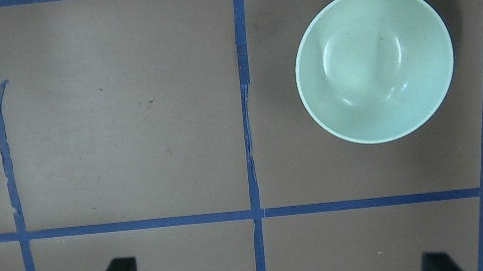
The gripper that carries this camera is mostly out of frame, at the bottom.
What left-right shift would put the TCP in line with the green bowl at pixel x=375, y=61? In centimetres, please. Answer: 11.6 cm right.
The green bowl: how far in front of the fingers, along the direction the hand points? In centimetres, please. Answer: 30.1 cm.
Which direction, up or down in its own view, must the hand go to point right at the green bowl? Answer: Up.
